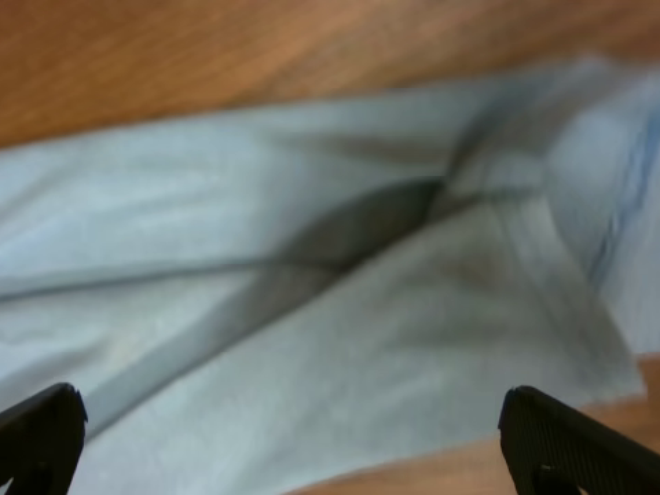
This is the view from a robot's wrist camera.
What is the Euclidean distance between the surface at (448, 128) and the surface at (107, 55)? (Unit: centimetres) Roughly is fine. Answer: about 14 cm
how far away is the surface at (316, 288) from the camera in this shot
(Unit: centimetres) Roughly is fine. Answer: about 20 cm
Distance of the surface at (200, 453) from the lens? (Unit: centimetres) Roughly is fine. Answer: about 25 cm
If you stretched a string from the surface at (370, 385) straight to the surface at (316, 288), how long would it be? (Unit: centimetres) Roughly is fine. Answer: about 5 cm
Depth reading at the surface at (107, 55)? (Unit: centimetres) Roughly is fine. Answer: about 18 cm
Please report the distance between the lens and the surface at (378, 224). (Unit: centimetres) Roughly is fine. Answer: about 19 cm
